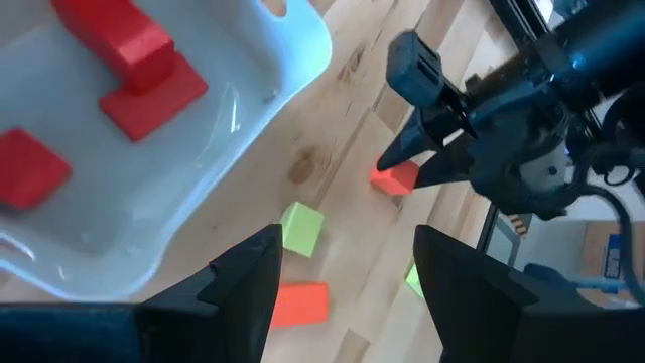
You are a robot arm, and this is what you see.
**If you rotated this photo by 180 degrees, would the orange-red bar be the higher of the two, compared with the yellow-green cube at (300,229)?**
Yes

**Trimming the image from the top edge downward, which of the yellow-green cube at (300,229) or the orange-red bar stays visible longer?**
The orange-red bar

